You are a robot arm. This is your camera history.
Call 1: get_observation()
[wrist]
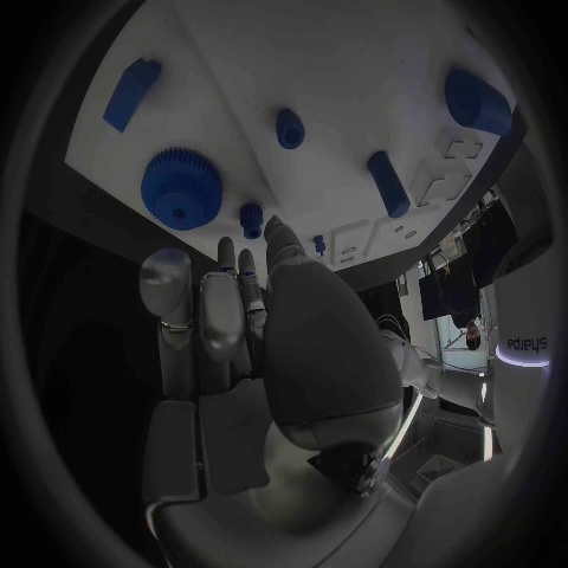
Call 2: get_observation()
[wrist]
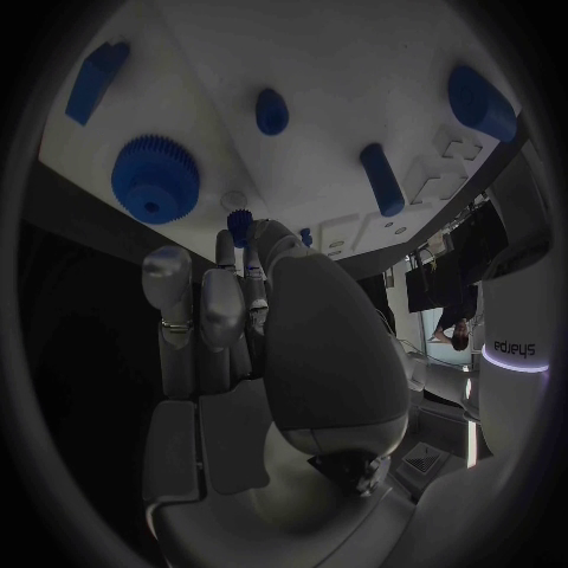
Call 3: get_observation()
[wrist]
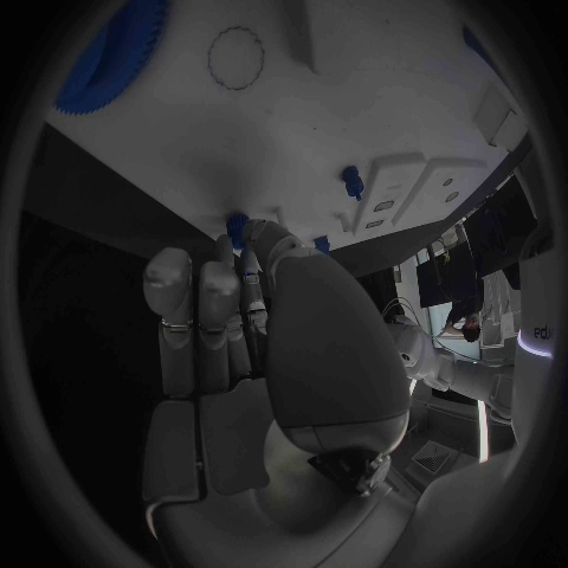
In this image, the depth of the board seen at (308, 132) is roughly 77 mm.
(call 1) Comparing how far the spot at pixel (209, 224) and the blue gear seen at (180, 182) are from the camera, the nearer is the blue gear seen at (180, 182).
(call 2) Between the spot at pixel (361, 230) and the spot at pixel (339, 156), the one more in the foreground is the spot at pixel (339, 156).
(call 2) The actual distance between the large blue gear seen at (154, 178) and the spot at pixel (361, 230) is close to 244 mm.
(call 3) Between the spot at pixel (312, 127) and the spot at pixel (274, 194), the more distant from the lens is the spot at pixel (274, 194).
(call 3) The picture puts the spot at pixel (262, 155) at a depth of 88 mm.
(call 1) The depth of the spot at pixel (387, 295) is 1499 mm.
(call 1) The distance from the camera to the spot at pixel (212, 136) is 77 mm.
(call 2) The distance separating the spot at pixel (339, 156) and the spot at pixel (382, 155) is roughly 28 mm.
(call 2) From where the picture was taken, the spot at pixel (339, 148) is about 81 mm away.
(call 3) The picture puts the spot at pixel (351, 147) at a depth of 89 mm.
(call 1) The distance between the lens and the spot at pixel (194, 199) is 92 mm.
